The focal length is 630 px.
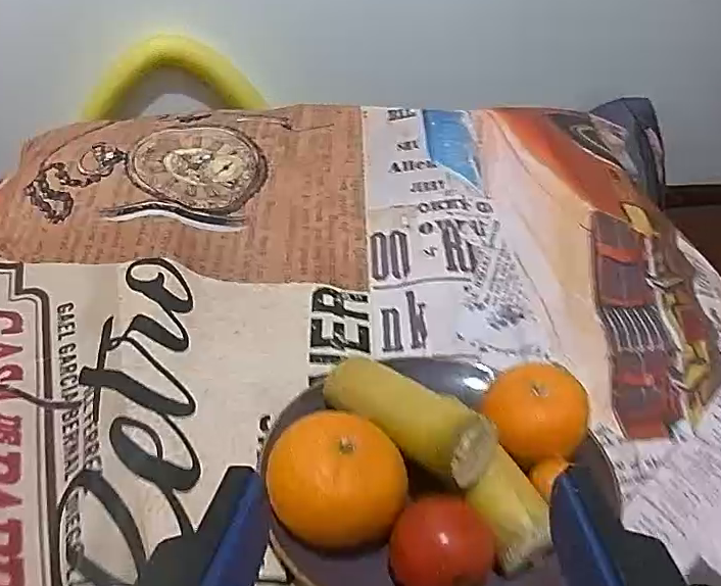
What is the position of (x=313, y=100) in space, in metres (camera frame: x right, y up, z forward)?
(-0.109, 0.427, 1.352)

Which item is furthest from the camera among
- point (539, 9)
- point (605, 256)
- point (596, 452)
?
point (539, 9)

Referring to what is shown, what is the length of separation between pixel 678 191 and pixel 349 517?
1875 mm

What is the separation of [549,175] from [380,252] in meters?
0.19

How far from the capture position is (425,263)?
19.23 inches

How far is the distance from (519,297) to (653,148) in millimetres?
1164

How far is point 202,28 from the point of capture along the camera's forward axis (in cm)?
119.0

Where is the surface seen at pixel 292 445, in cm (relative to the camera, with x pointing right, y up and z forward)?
(-3.2, -7.0, 28.2)

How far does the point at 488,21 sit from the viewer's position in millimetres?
1331

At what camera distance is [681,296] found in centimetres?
48.3

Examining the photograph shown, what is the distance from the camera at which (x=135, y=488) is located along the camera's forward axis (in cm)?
31.1

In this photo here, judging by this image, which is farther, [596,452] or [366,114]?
[366,114]

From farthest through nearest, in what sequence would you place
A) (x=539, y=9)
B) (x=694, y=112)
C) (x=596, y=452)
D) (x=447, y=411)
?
(x=694, y=112), (x=539, y=9), (x=596, y=452), (x=447, y=411)

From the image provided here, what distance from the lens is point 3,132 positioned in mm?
1179

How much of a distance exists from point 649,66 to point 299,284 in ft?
4.76

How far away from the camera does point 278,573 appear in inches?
11.14

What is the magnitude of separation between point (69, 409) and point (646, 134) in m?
1.42

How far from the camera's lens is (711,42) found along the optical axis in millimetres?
1486

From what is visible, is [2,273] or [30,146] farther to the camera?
[30,146]

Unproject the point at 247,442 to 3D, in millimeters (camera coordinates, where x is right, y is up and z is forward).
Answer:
(-66, -85, 352)

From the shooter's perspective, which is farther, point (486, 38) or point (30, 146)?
point (486, 38)

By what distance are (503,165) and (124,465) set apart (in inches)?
16.89

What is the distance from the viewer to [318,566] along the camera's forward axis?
0.27m
